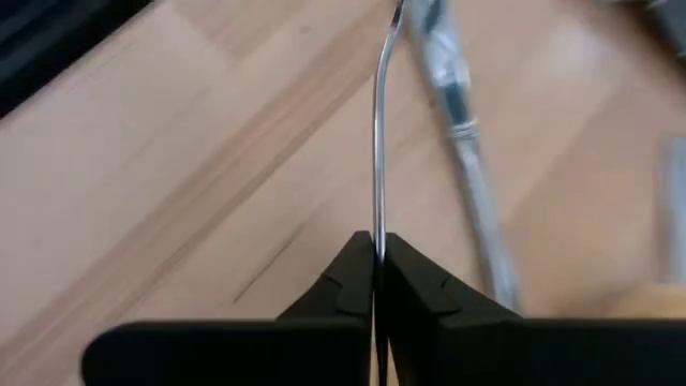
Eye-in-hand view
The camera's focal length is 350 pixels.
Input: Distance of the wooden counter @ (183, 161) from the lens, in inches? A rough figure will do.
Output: 6 in
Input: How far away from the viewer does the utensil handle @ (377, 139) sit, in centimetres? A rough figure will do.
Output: 16 cm
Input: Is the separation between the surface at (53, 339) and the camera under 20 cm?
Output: Yes
